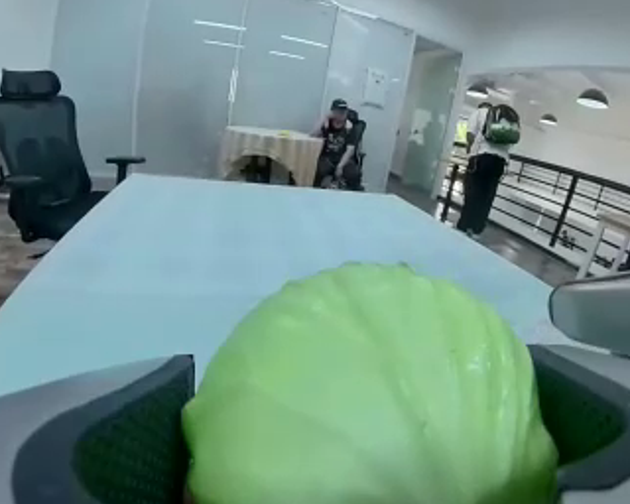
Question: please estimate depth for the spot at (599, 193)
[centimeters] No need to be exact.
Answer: around 221 cm

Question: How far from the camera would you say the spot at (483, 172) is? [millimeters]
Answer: around 2602 mm

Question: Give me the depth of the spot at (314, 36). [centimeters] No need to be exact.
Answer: around 291 cm

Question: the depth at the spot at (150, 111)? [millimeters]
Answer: around 2855 mm

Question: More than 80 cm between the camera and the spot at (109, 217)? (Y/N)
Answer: N

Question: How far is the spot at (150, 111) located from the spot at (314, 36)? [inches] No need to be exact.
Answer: around 79 in

